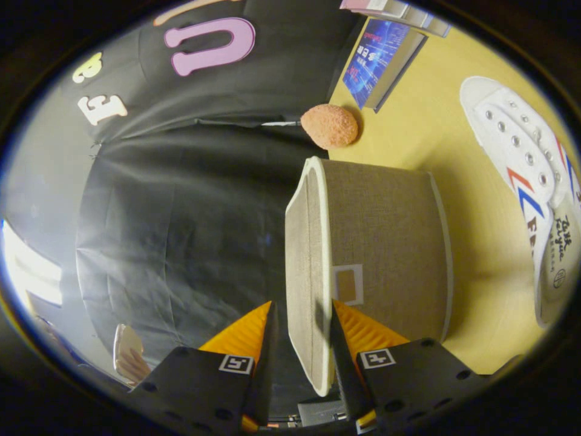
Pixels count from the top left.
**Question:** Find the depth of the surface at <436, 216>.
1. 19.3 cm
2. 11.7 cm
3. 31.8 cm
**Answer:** 1. 19.3 cm

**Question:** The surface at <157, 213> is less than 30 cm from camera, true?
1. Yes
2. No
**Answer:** 2. No

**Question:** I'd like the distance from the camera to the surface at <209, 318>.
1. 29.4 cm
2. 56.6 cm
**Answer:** 2. 56.6 cm

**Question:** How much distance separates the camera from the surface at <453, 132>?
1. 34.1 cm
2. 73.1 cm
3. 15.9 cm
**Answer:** 3. 15.9 cm

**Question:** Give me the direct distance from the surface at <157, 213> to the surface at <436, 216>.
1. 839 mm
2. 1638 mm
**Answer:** 1. 839 mm

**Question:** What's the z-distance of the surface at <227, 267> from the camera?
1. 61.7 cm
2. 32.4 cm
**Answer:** 1. 61.7 cm

